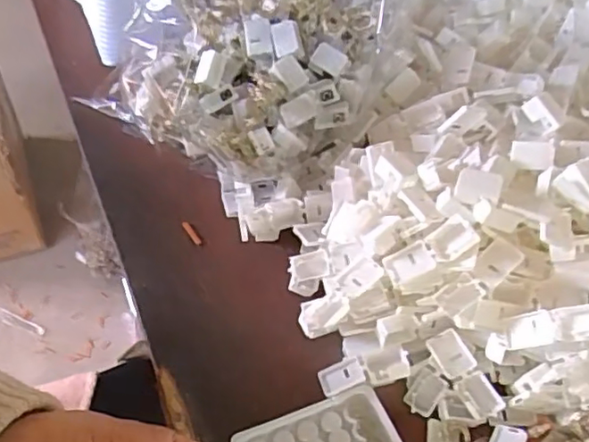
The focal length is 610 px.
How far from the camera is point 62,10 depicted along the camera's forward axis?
630 mm

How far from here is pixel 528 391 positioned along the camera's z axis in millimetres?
363

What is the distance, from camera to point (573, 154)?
0.393 meters

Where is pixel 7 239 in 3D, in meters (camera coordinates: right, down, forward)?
(-0.581, 0.038, 1.175)

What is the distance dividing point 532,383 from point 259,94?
252mm

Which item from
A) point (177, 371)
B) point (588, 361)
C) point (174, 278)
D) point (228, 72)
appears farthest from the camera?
point (228, 72)

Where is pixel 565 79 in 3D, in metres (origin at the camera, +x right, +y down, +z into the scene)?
(0.189, -0.098, 0.457)

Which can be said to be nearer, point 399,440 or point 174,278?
point 399,440

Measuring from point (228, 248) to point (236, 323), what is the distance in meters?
0.063

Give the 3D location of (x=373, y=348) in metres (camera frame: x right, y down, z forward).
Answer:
(0.049, 0.082, 0.387)

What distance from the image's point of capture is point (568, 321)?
1.159ft

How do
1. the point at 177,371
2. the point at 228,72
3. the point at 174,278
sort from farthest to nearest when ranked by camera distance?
1. the point at 228,72
2. the point at 174,278
3. the point at 177,371

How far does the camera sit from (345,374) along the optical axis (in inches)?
14.94

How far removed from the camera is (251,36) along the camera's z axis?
0.464 meters

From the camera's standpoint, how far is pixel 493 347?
375 mm

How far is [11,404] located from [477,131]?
33.1cm

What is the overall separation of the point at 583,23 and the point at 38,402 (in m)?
0.465

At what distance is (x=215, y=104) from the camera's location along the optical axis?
451 millimetres

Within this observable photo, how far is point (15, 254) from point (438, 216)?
1072 mm

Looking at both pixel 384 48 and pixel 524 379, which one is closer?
pixel 524 379

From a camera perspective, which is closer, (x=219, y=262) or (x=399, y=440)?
(x=399, y=440)

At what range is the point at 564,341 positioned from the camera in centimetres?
35.3

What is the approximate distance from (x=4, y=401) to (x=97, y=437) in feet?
0.175
